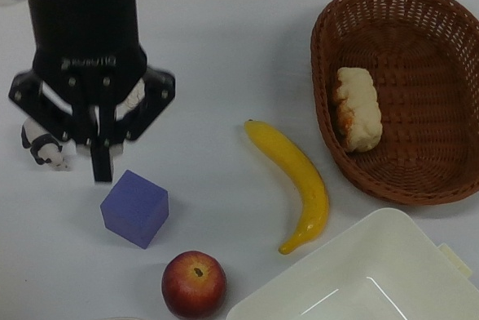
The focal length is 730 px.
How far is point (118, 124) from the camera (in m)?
0.58
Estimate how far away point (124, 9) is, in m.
0.49
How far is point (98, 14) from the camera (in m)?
0.48
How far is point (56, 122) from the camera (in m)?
0.56
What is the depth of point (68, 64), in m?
0.53
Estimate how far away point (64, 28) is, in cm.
48.2
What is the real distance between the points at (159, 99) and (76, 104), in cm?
6.2
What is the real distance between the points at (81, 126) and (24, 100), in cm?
4.6
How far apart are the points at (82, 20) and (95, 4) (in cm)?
1.4
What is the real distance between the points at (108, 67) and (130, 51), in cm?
2.1
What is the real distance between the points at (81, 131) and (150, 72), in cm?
7.2
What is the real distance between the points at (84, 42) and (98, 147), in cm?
11.8
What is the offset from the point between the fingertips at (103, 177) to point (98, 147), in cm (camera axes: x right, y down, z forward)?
-0.1, -2.3, -2.0
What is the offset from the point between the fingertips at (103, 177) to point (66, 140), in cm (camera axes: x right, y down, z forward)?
-2.4, -2.6, -4.1
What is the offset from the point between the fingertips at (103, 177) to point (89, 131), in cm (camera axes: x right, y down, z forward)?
-0.5, -3.1, -4.5
